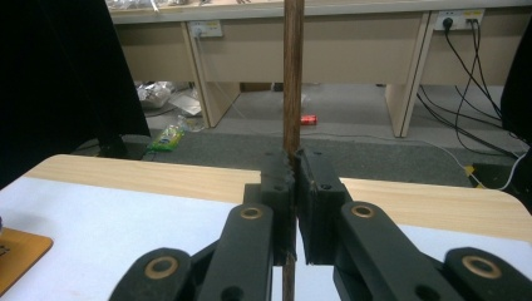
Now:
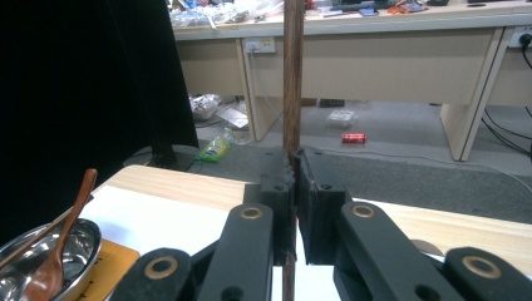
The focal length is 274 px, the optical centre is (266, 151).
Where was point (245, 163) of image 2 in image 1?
[199, 150]
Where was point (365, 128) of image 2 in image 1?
[317, 110]
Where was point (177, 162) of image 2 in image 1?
[128, 153]
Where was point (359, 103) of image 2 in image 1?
[311, 86]
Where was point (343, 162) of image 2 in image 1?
hidden
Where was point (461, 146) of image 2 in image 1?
[400, 123]
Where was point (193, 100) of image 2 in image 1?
[145, 88]
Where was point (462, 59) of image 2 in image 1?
[397, 41]
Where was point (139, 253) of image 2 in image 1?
[53, 240]
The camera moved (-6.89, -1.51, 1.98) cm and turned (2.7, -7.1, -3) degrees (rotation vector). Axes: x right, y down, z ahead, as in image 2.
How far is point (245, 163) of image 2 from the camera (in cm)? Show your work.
Match in image 1: (199, 150)
Lens distortion: small
Without the rotation = (199, 150) rotated by (-2.7, 7.1, 3) degrees = (234, 160)
Shift in x = 234 - 245 = -11 px
Pixels from centre = 234 - 266 = -32 px
Depth = (focal length · move right - pixels from centre · move ahead) / shift = (274 · (-6.89) - (-32) · 1.98) / (-11) = (-1887.86 - (-63.36)) / (-11) = -1824.5 / (-11) = 165.9 cm
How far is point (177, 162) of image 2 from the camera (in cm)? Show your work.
Match in image 1: (128, 153)
Lens distortion: small
Without the rotation = (128, 153) rotated by (-2.7, 7.1, 3) degrees = (168, 159)
Shift in x = 168 - 177 = -9 px, too small to triangulate
Estimated depth ≈ 173.8 cm
